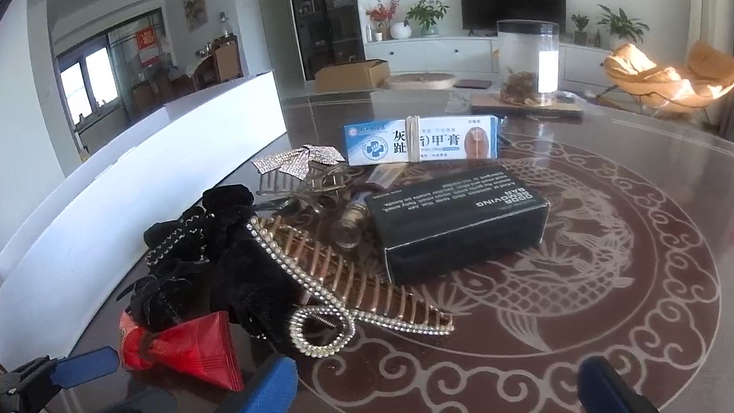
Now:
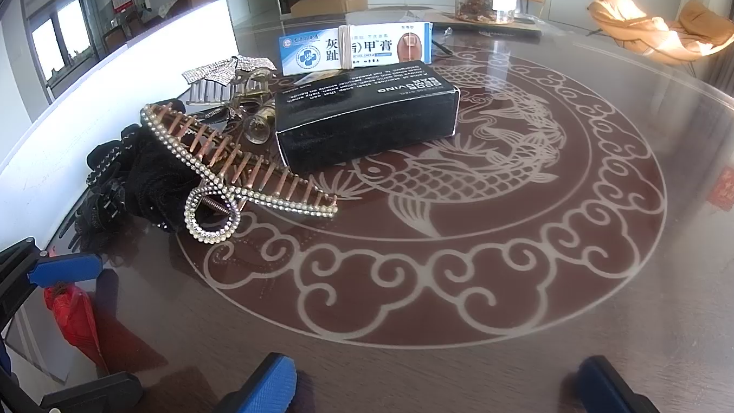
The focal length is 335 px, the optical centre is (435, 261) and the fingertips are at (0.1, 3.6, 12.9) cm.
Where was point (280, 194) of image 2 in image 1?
[403, 317]
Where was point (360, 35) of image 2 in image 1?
[428, 128]
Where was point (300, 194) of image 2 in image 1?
[421, 316]
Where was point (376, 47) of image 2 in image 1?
[444, 141]
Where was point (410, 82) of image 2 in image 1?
[503, 194]
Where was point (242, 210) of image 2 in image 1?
[356, 327]
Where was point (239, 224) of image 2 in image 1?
[350, 339]
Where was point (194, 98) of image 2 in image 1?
[264, 187]
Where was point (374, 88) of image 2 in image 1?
[471, 200]
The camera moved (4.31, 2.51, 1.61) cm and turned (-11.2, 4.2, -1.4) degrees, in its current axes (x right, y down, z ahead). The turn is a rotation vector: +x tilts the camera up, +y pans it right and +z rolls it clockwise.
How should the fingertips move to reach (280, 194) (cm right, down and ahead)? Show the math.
In image 1: (403, 317)
Lens distortion: too large to triangulate
Estimated depth: about 13.6 cm
Right of the camera: about -6.9 cm
Down from the camera: about -3.0 cm
Offset = (right, down, depth) - fingertips = (-6.9, -3.0, 13.6) - (0.1, 3.6, 12.9) = (-7.0, -6.6, 0.7) cm
Between the fingers? no
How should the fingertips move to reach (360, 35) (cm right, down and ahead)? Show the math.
In image 1: (428, 128)
Lens distortion: too large to triangulate
Estimated depth: about 23.9 cm
Right of the camera: about -6.5 cm
Down from the camera: about -19.8 cm
Offset = (right, down, depth) - fingertips = (-6.5, -19.8, 23.9) - (0.1, 3.6, 12.9) = (-6.6, -23.4, 11.0) cm
Between the fingers? no
